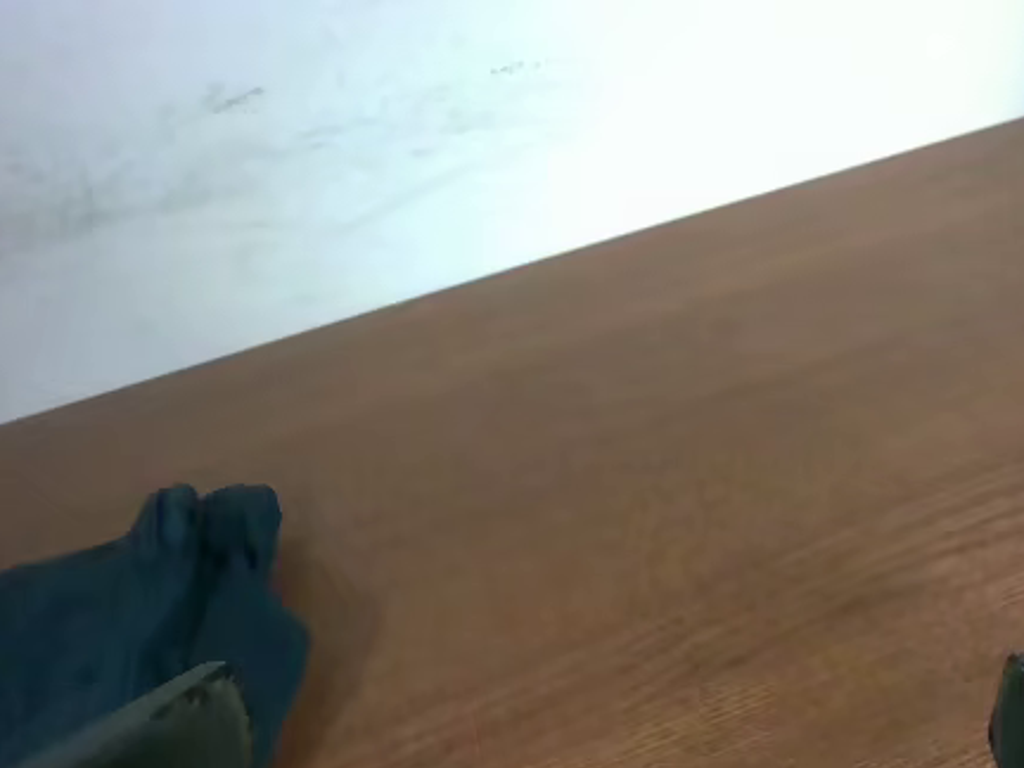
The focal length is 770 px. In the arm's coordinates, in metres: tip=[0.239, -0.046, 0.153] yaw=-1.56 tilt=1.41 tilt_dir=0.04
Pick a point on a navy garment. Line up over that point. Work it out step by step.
Navy garment: pixel (10, 655)
Going straight down, the gripper lands: below the picture
Error right in the picture ≈ -0.290 m
Error up in the picture ≈ 0.148 m
Picture right, in the arm's axes = (cos(yaw), sin(yaw)) = (cos(-1.56), sin(-1.56)) = (0.011, -1.000)
Picture up, in the arm's axes = (-sin(yaw), cos(yaw)) = (1.000, 0.011)
Move = error right · picture right + error up · picture up = -0.290 · (0.011, -1.000) + 0.148 · (1.000, 0.011) = (0.145, 0.292) m
Goal = tip + move = (0.239, -0.046) + (0.145, 0.292) = (0.384, 0.246) m
Length of the move = √(0.145² + 0.292²) = 0.326 m
Already lined up (within 0.02 m)? 0.326 ≥ 0.02, so no
